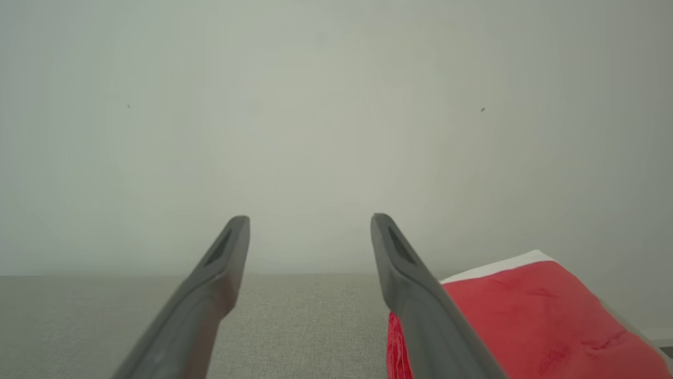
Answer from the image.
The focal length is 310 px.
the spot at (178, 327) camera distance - 6.4cm.
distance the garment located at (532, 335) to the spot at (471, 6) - 43.7cm.
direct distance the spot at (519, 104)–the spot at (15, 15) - 83.8cm.
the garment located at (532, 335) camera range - 22.3cm.
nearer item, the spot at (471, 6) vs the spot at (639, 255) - The spot at (471, 6).
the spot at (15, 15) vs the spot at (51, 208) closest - The spot at (15, 15).
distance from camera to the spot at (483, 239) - 54.4cm.
